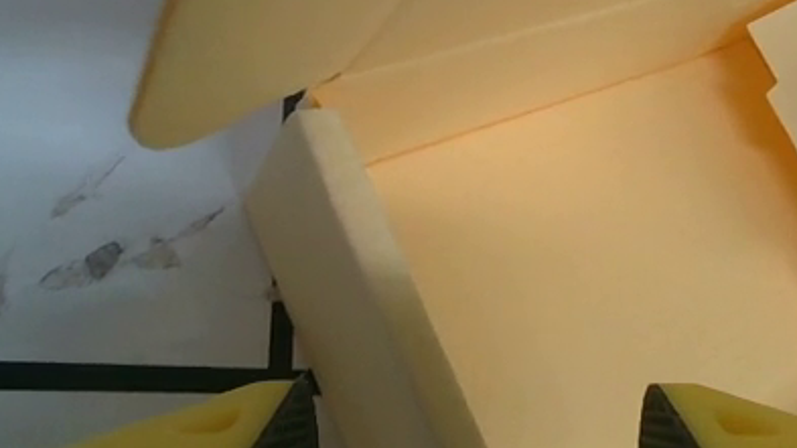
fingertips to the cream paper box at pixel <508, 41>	6 cm
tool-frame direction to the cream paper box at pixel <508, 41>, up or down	up
